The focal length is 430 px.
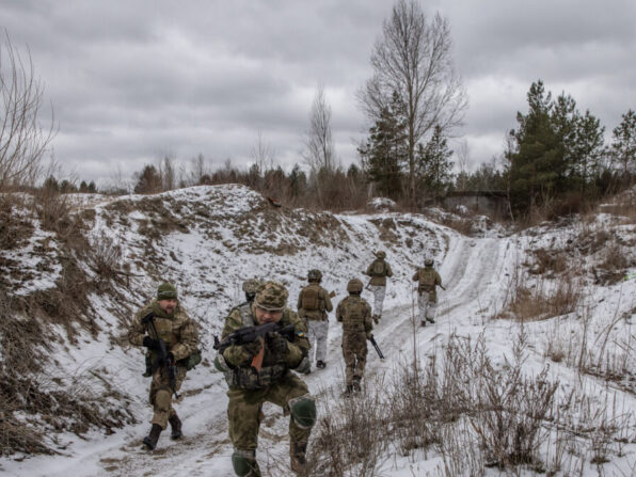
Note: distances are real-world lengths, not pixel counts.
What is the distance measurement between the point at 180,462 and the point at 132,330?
1.52 metres

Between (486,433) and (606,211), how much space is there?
1809 centimetres

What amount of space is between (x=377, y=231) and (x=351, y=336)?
599 inches

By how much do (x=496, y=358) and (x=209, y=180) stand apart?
61.7 feet

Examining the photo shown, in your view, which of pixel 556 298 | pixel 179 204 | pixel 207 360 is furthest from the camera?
pixel 179 204

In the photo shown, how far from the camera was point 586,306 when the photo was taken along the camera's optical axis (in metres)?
8.73

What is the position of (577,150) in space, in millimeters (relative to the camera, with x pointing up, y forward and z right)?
(5345, 26043, 15874)

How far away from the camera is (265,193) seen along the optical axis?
20.5 metres

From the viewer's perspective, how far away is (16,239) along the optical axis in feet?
23.8

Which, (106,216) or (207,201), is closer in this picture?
(106,216)

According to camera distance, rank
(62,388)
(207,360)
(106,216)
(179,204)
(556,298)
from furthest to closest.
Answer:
(179,204)
(106,216)
(556,298)
(207,360)
(62,388)

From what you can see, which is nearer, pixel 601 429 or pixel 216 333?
pixel 601 429

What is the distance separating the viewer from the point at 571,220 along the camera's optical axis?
845 inches

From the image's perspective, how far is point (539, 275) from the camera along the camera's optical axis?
46.2 feet

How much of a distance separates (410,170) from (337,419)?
1011 inches

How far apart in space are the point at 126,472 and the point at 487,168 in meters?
72.5

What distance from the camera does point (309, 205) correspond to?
856 inches

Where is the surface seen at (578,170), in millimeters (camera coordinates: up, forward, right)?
(4226, 26380, 16147)

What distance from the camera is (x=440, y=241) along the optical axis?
22.1 m

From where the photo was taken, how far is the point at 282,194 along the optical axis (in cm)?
2072

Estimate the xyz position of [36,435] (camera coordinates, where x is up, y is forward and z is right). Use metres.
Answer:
(-1.86, 4.15, -2.65)

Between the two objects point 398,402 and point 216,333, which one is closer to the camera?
point 398,402

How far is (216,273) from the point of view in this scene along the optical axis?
1150 centimetres
